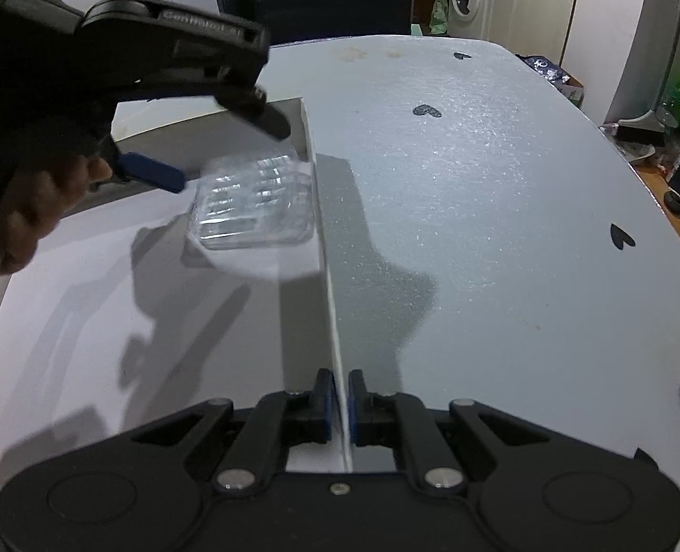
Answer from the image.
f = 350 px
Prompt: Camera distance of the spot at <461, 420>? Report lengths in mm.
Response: 76mm

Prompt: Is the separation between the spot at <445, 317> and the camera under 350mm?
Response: Yes

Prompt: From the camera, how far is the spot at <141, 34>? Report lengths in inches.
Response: 3.7in

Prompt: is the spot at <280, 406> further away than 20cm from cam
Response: No

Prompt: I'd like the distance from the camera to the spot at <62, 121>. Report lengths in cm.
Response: 11.0cm

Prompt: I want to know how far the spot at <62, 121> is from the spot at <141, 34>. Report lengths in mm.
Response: 55mm

